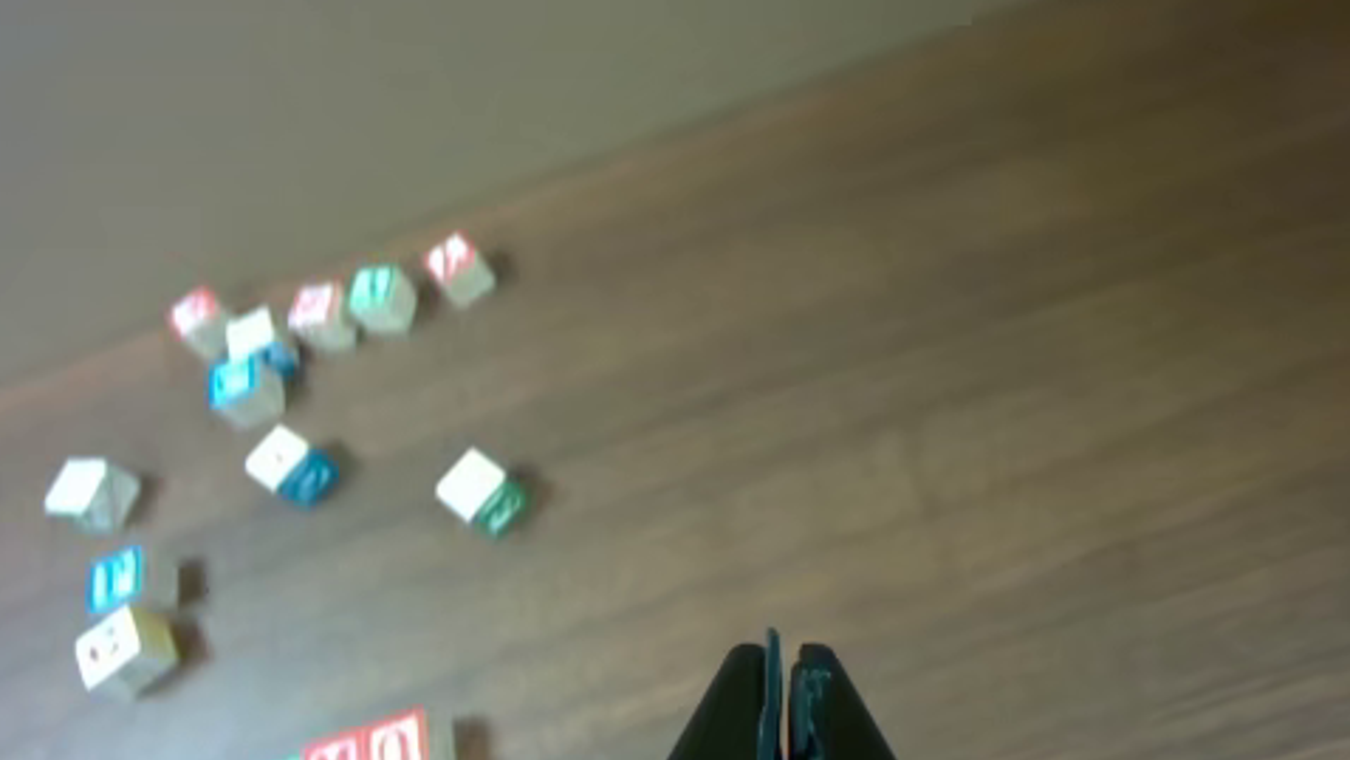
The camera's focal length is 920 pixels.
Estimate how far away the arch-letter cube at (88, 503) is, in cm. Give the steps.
Physical span ≈ 4.2 cm
Endpoints: (77, 528), (109, 462)
Span in the image = √((109 − 77)² + (528 − 462)²) = 73 px
Depth = focal length × physical span ÷ span in the image = 920 × 4.2 ÷ 73 = 52.9 cm
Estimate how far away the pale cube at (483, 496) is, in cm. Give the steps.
Physical span ≈ 4.4 cm
Endpoints: (452, 467), (512, 522)
Span in the image = √((512 − 452)² + (522 − 467)²) = 81 px
Depth = focal length × physical span ÷ span in the image = 920 × 4.4 ÷ 81 = 50.0 cm
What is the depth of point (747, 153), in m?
0.63
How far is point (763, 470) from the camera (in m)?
0.49
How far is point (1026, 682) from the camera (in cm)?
41.1
